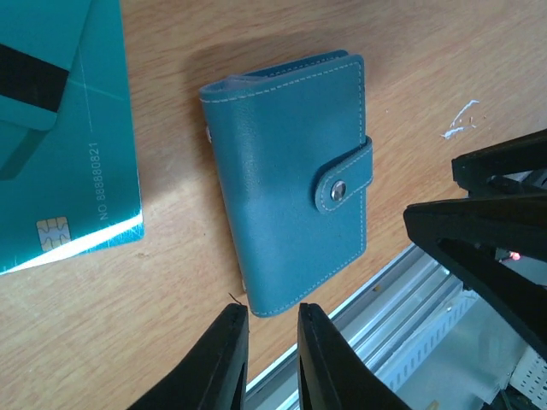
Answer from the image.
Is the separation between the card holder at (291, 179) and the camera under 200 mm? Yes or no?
yes

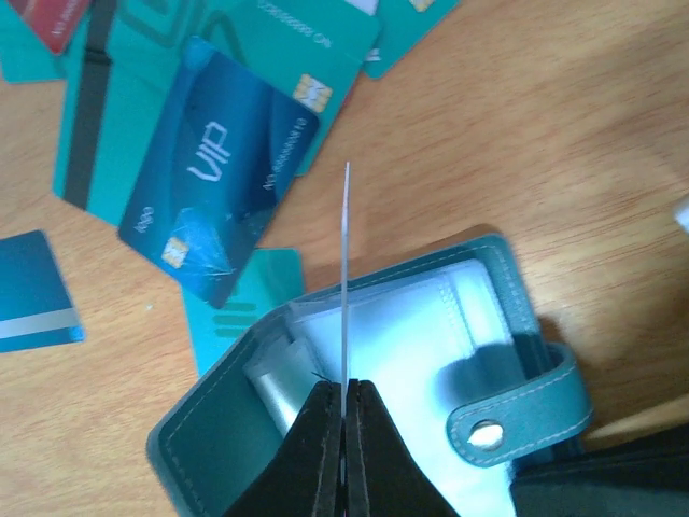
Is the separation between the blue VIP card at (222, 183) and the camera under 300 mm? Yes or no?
yes

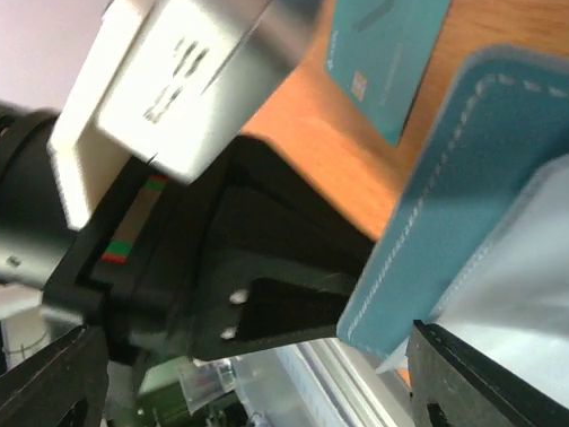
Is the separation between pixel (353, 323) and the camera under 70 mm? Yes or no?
no

